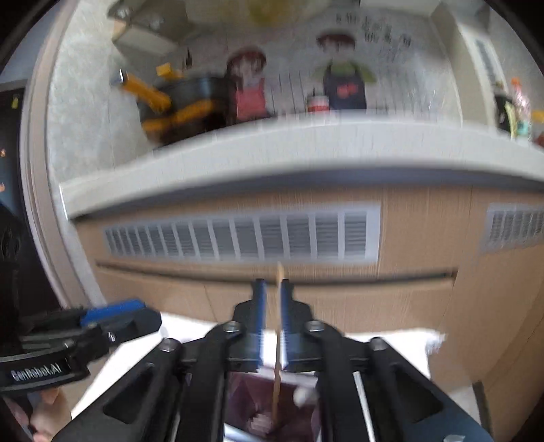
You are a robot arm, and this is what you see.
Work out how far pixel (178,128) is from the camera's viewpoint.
Close to 45.6 cm.
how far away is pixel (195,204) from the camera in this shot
About 30.5 cm from the camera.
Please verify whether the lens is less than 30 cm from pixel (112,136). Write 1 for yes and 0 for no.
0
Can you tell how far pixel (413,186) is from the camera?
Close to 21.6 cm.
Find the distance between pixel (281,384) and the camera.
16.5 cm or so.
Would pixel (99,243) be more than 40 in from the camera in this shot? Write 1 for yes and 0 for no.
0
